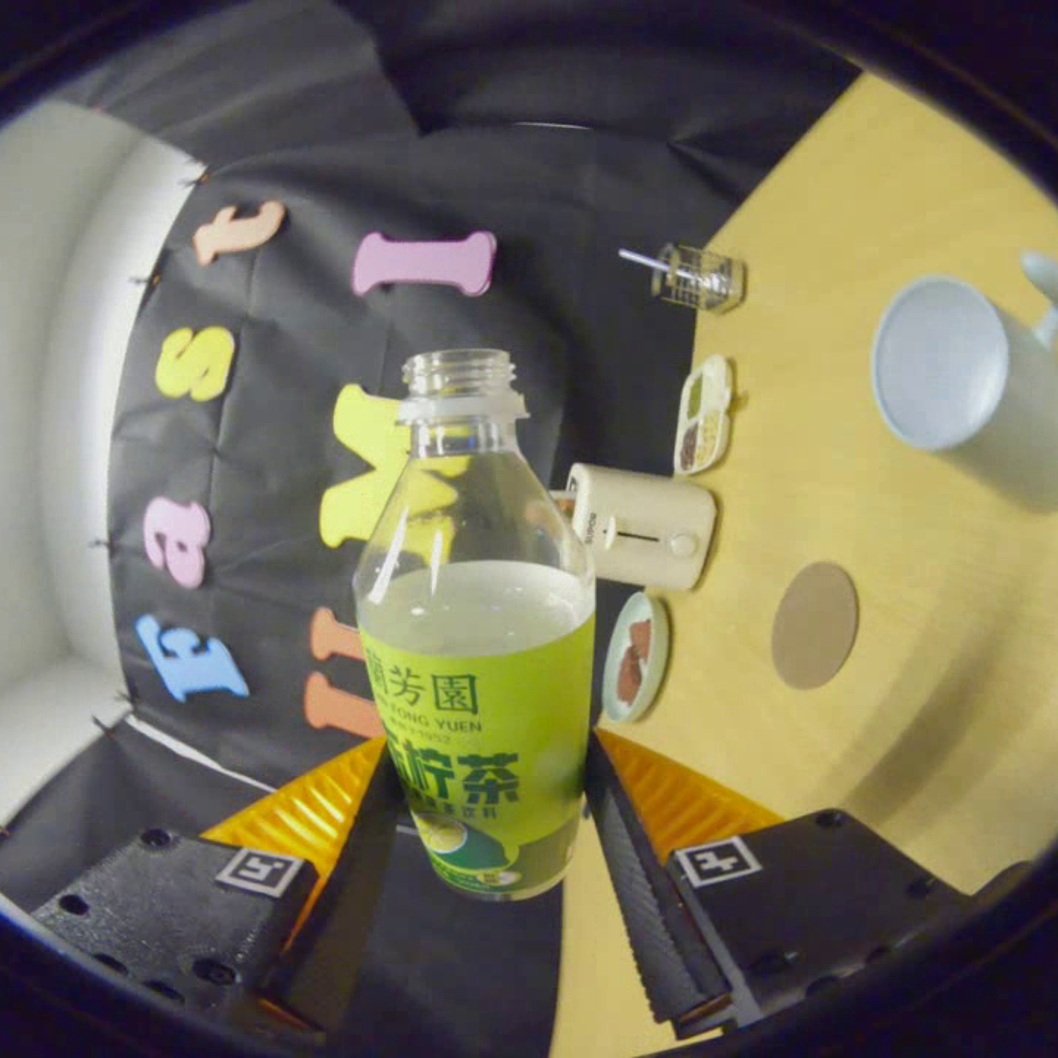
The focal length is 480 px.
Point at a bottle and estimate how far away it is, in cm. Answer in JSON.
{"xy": [475, 578], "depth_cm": 9.6}
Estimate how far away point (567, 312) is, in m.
0.728
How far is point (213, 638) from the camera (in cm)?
90.4
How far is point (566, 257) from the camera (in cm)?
69.7
